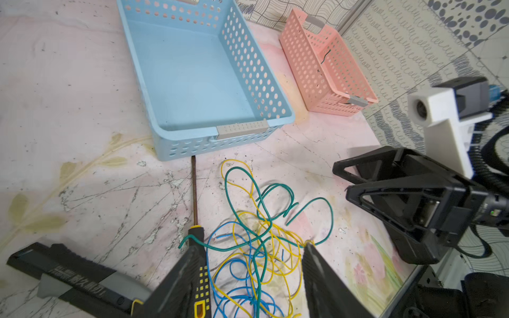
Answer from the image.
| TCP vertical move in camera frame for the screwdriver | Down. |
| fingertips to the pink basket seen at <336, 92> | 40.4cm. |
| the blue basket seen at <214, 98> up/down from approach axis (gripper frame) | 2.5cm up. |
